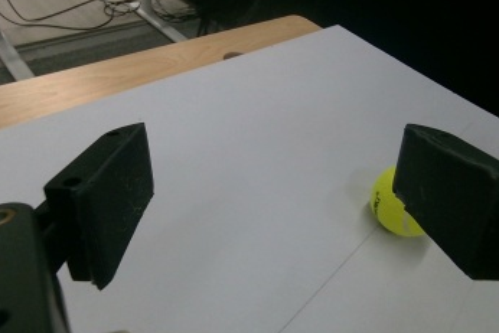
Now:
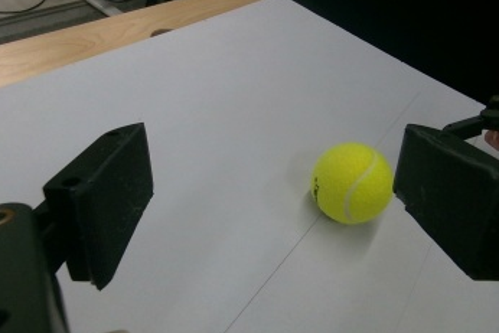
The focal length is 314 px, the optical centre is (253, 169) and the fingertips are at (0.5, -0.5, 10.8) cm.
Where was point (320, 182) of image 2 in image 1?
[382, 195]
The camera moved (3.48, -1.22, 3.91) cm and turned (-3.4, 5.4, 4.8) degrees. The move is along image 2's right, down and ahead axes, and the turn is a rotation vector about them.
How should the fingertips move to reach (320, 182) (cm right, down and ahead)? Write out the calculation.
Match in image 1: (382, 195)
Lens distortion: small
With the camera's turn undone = (382, 195) rotated by (3.4, -5.4, -4.8) degrees = (349, 166)
Disparity in x = 349 - 320 = 29 px
Pixels from centre = 349 - 253 = 96 px
Depth = (focal length × move right - pixels from centre × move ahead) / disparity = (314 × 3.48 - 96 × 3.91) / 29 = (1092.72 - 375.36) / 29 = 717.36 / 29 = 24.7 cm
Right of the camera = (x - centre x) × depth / focal length = (320 - 253) × 24.7 / 314 = 5.3 cm
Down from the camera = (y - centre y) × depth / focal length = (182 - 169) × 24.7 / 314 = 1.0 cm
From the fingertips = (right, down, depth) - fingertips = (5.3, 1.0, 24.7) - (0.5, -0.5, 10.8) = (4.8, 1.5, 13.9) cm
Would closing now pinch that exact spot? no
